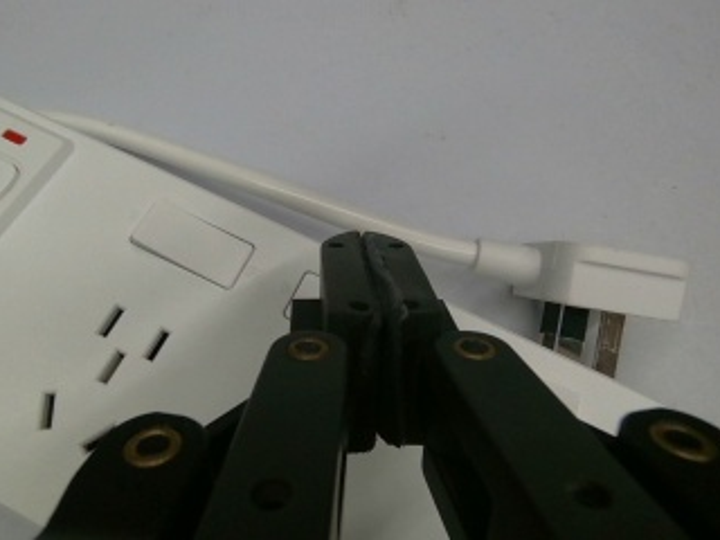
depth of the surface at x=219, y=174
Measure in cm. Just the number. 14.6
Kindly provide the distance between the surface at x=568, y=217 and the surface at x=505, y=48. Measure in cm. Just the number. 7.7
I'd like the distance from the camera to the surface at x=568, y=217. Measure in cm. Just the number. 17.2
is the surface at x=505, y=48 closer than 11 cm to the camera No
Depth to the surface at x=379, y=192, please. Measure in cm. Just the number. 16.5
